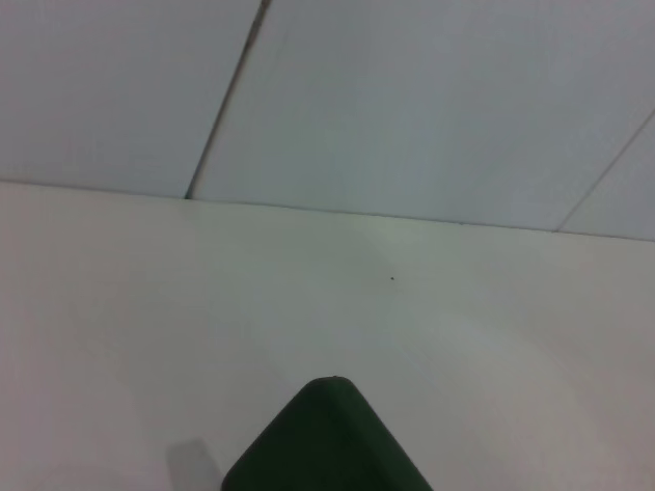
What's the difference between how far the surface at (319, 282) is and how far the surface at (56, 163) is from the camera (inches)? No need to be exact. 2 in
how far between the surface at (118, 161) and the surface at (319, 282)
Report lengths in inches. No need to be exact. 5 in
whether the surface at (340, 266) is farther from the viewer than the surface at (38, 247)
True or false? True
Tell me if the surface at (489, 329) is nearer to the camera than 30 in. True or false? True
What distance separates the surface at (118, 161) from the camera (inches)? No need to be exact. 13 in
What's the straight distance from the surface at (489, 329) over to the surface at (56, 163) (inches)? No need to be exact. 11 in
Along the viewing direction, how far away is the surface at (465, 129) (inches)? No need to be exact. 18 in
